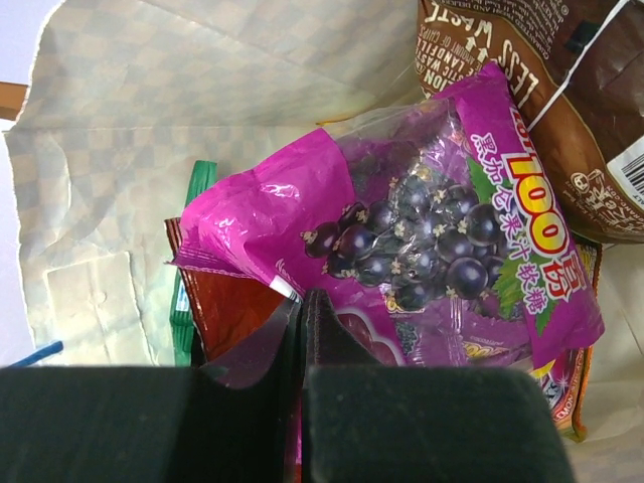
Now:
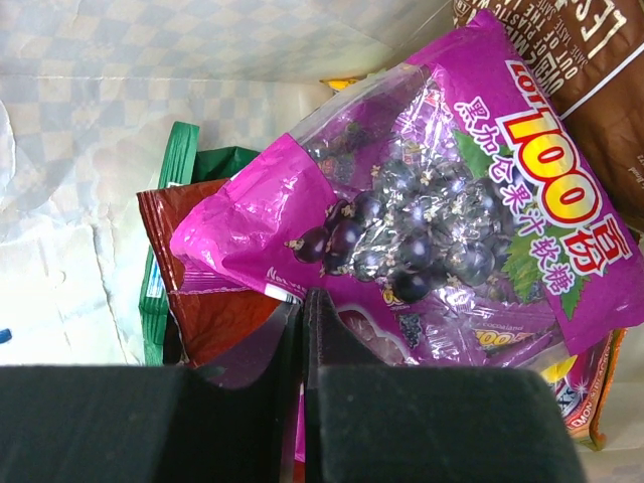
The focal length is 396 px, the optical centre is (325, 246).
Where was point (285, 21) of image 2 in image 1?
[282, 77]
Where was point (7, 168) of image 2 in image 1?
[64, 203]
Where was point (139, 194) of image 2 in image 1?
[166, 221]
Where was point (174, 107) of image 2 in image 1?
[194, 150]
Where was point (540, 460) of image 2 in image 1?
on the gripper
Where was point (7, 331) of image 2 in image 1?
[60, 343]
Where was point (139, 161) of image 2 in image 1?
[166, 196]
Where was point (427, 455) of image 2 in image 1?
on the gripper
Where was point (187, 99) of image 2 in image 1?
[204, 143]
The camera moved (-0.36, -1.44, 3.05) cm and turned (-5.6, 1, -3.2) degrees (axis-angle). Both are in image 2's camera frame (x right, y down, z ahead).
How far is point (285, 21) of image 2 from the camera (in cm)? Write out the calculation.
Same point in image 1: (282, 77)
Lens distortion: small
Without the rotation = (282, 77) rotated by (5.6, -1, 3.2) degrees = (284, 26)
Shift in y = 26 − 21 = 5 px, too small to triangulate
Depth ≈ 16.5 cm
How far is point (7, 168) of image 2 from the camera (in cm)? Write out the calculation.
Same point in image 1: (64, 203)
Lens distortion: small
Without the rotation = (64, 203) rotated by (5.6, -1, 3.2) degrees = (53, 147)
Shift in x = 53 − 7 = 46 px
Pixels from centre = 53 − 325 = -272 px
Depth = (focal length × move right − pixels from centre × move ahead) ÷ shift = (396 × (-0.36) − (-272) × 3.05) ÷ 46 = (-142.56 − (-829.6)) ÷ 46 = 687.04 ÷ 46 = 14.9 cm
